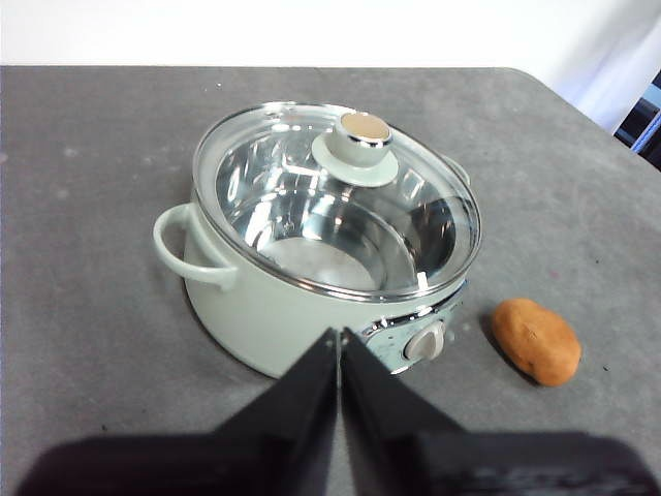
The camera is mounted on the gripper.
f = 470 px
Sweeping the gripper from the image's right edge toward its left edge, which object does it meet first, the potato or the knob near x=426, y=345?
(A) the knob
(B) the potato
B
If the arm is centered on the lid and needs to be centered on the potato, does it move right or left in the camera view?
(A) left
(B) right
B
Which side of the lid, left or right in the camera view, faces away from the knob?
(A) left
(B) right
A
If the length of the lid is found by multiplying the length of the potato by some factor, would a factor bigger than 1 be wrong?
(A) no
(B) yes
A
If the length of the knob is found by multiplying the length of the lid by some factor, would a factor bigger than 1 be wrong?
(A) no
(B) yes
B
When carrying the pot near x=324, y=221 past obstacles, does the arm need more clearance than with the potato?
(A) no
(B) yes
B
